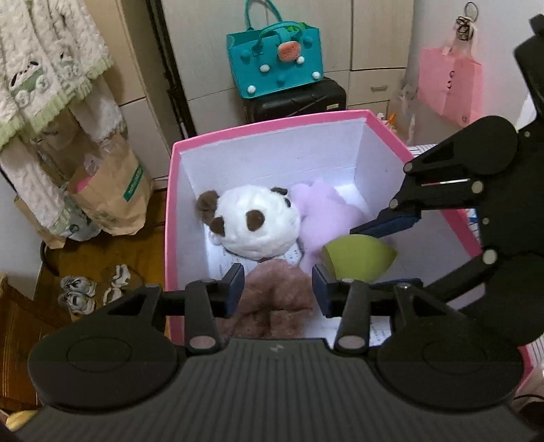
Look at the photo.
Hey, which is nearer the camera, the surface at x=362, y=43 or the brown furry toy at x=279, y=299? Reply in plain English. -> Of the brown furry toy at x=279, y=299 and the surface at x=362, y=43, the one nearer the lens is the brown furry toy at x=279, y=299.
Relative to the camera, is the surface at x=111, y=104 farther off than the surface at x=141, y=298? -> yep
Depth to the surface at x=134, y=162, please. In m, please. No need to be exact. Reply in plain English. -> From the viewpoint of this photo, the surface at x=134, y=162 is 0.93 m away.
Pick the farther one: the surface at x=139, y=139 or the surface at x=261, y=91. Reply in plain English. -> Depth comparison of the surface at x=139, y=139 and the surface at x=261, y=91: the farther is the surface at x=139, y=139.
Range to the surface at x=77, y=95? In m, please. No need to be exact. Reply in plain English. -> The image puts the surface at x=77, y=95 at a depth of 0.57 m.
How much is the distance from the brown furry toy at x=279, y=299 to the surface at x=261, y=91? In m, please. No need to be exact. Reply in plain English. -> A string stretched from the brown furry toy at x=279, y=299 to the surface at x=261, y=91 would measure 0.75 m.
